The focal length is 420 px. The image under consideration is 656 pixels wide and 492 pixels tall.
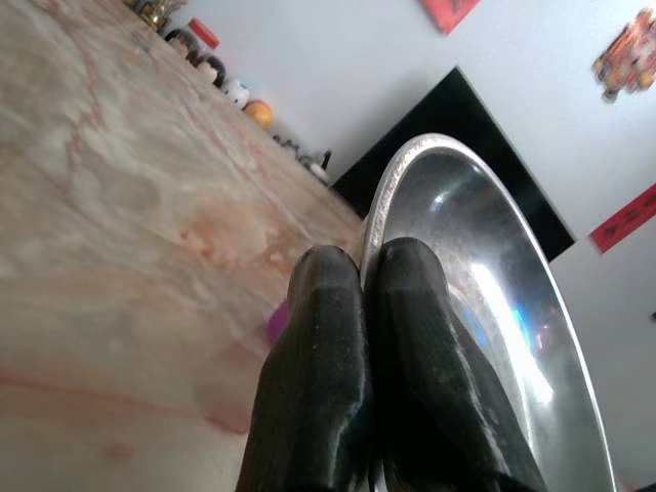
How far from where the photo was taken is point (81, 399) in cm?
17.7

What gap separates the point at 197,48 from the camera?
4.027 ft

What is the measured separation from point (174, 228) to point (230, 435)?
0.17 metres

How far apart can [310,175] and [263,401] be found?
83.7 cm

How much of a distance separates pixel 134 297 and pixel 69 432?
9.1 cm

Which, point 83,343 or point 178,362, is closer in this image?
point 83,343

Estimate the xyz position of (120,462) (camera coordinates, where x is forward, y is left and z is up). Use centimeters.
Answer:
(17.2, 8.8, -8.9)

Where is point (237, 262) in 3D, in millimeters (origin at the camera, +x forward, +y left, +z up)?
(372, 85, -13)

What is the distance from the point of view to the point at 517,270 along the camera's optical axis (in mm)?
225

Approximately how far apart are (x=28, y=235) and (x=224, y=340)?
12.9cm

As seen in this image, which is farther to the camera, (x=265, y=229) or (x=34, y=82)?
(x=265, y=229)

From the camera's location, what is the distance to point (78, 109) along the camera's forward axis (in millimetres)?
347

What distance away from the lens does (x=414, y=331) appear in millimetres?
66

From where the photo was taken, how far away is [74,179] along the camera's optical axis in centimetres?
27.7

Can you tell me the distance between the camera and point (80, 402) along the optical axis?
176 millimetres

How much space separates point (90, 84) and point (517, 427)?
465 millimetres

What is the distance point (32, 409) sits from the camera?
0.16 m

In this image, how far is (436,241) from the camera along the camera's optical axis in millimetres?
190

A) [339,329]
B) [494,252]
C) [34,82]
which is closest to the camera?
[339,329]

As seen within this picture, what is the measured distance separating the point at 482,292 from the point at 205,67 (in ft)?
4.29

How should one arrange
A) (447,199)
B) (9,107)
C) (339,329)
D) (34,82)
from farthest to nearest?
(34,82)
(9,107)
(447,199)
(339,329)

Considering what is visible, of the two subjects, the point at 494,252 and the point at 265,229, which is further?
the point at 265,229

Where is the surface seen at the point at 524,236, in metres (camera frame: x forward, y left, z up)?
(0.218, -0.101, 0.006)
